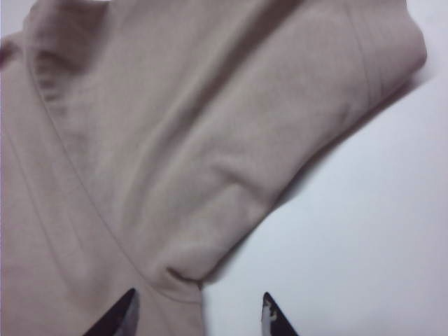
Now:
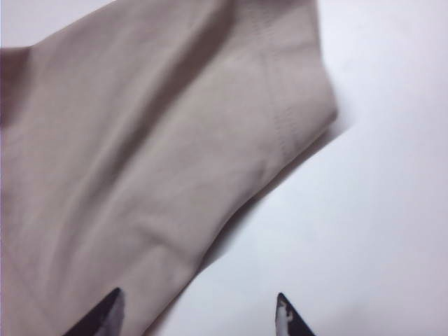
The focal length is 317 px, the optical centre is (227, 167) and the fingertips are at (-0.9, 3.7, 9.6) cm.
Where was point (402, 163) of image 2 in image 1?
out of view
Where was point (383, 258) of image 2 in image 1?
out of view
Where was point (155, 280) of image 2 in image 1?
[230, 215]
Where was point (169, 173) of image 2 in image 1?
[249, 116]
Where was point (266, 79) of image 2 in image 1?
[351, 27]
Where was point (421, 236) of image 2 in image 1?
out of view
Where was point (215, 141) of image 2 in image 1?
[298, 85]
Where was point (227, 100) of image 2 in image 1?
[311, 47]
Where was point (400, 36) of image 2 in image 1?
out of view
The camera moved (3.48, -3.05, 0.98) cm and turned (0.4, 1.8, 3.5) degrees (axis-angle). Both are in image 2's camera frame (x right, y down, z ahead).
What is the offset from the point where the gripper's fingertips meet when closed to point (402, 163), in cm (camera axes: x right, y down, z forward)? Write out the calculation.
In image 1: out of view, so can't triangulate
Depth ≈ 13.0 cm
Right of the camera = (x - centre x) · depth / focal length = (402 - 227) · 13.0 / 317 = 7.2 cm
Down from the camera = (y - centre y) · depth / focal length = (163 - 167) · 13.0 / 317 = -0.2 cm
From the fingertips = (right, down, depth) - fingertips = (7.2, -0.2, 13.0) - (-0.9, 3.7, 9.6) = (8.1, -3.9, 3.4) cm
Between the fingers? no
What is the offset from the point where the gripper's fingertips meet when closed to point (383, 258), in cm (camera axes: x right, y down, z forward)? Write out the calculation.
In image 1: out of view, so can't triangulate
Depth ≈ 12.8 cm
Right of the camera = (x - centre x) · depth / focal length = (383 - 227) · 12.8 / 317 = 6.3 cm
Down from the camera = (y - centre y) · depth / focal length = (258 - 167) · 12.8 / 317 = 3.7 cm
From the fingertips = (right, down, depth) - fingertips = (6.3, 3.7, 12.8) - (-0.9, 3.7, 9.6) = (7.2, 0.0, 3.2) cm
Between the fingers? no
